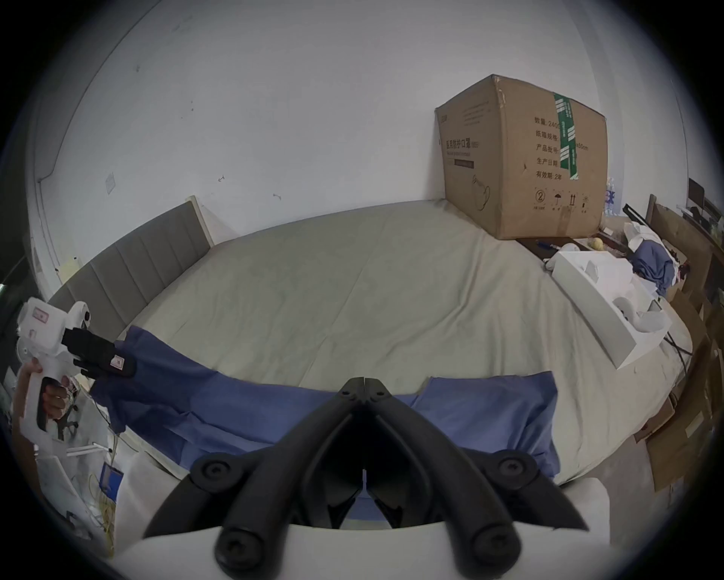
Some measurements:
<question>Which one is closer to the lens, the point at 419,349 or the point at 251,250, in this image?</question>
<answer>The point at 419,349 is the nearer one.</answer>
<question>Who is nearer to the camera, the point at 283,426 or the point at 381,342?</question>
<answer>The point at 283,426 sits closer.</answer>
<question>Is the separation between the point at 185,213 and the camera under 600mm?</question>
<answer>nope</answer>
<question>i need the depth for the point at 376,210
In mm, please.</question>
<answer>It's about 1002mm away.</answer>
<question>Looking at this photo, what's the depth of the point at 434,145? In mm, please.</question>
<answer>The depth is 917mm.</answer>
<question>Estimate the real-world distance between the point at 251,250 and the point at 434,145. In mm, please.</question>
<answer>Around 1047mm, point to point.</answer>
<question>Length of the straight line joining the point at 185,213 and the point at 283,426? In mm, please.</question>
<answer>My estimate is 1415mm.</answer>
